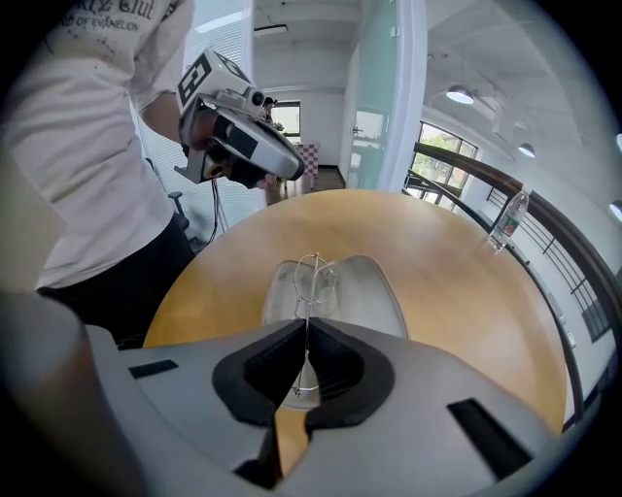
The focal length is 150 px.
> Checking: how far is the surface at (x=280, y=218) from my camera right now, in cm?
Approx. 36.6 centimeters
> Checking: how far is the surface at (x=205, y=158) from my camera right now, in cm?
Approx. 14.2 centimeters
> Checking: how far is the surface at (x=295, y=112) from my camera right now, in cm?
Approx. 258.8 centimeters
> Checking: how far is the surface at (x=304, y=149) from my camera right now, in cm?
Approx. 182.8 centimeters
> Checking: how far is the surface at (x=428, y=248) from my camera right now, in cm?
Approx. 28.0 centimeters
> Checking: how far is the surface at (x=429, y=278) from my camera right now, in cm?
Approx. 22.1 centimeters
